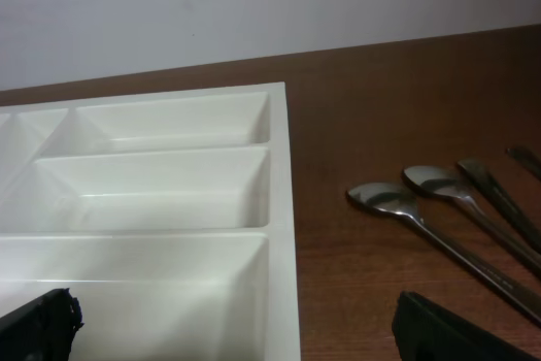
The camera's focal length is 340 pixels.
- shift to point the jaws at the utensil handle seen at column 538, row 309: Right by 20.2 cm; down by 9.5 cm
- distance, fingertips to the spoon seen at column 386, row 199: 24.9 cm
- jaw tips to the utensil handle seen at column 538, row 309 forward along the gripper's pointing direction: 9.5 cm
